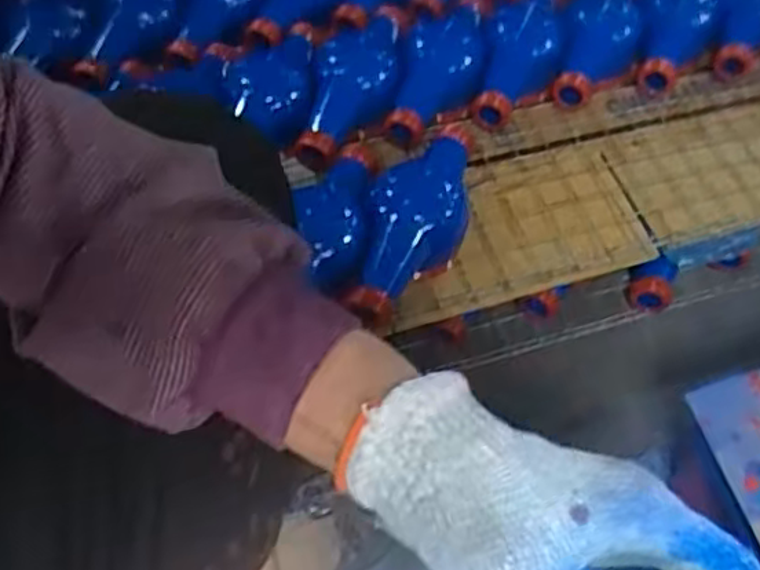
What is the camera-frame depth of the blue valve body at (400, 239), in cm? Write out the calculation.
Edges: (453, 131), (364, 321)
Real span parallel to the image plane ≈ 19.5 cm
Apparent span = √((453 - 364)² + (321 - 131)²) = 210 px
Focal length ≈ 840 px
Depth = focal length · real span / apparent span = 840 · 19.5 / 210 = 78.0 cm
